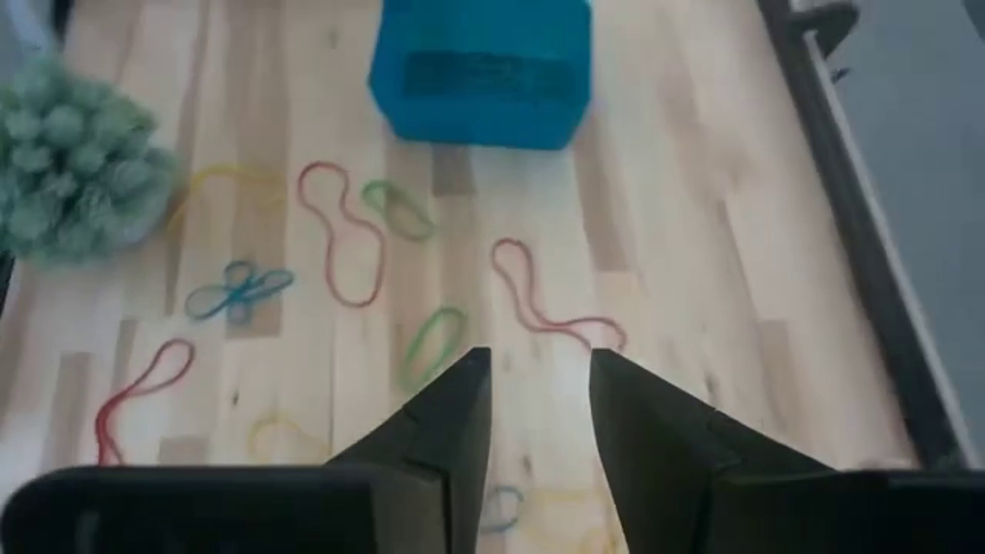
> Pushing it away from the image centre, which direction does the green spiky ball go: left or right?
Left
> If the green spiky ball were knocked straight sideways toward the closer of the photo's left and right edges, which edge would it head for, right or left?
Left
